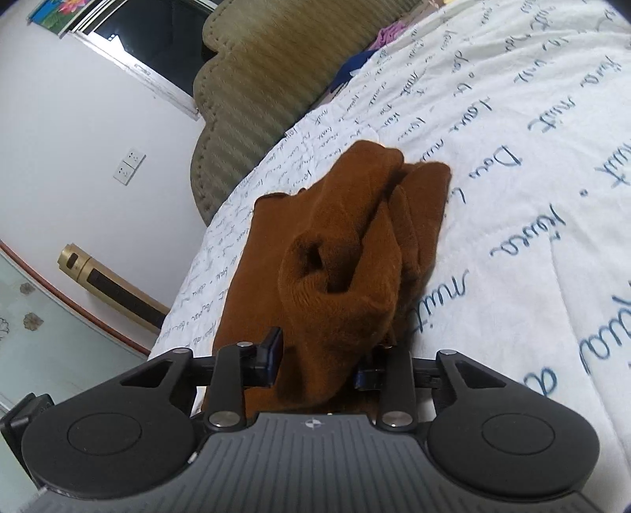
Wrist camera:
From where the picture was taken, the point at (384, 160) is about 17.1 centimetres away.
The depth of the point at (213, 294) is 47.0 centimetres.
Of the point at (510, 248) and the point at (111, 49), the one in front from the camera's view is the point at (510, 248).
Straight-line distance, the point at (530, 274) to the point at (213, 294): 45.3 centimetres.
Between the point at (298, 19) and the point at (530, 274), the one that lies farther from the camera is the point at (298, 19).
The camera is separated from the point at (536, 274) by 9.9 centimetres.
